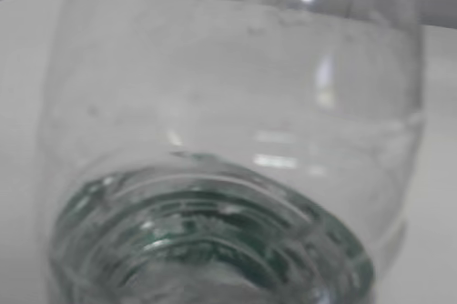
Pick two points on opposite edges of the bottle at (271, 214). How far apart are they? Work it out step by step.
Physical size ≈ 20.0 cm
Opposite edges: (41, 214), (398, 214)
Apparent size = 398 − 41 = 357 px
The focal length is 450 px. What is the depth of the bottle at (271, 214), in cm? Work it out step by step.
Depth = focal length × physical size / apparent size = 450 × 20.0 / 357 = 25.2 cm
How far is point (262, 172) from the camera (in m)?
0.285
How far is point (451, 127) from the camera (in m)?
0.348
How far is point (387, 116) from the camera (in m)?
0.355
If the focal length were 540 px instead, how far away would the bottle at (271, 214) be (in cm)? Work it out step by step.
Depth = focal length × physical size / apparent size = 540 × 20.0 / 357 = 30.3 cm
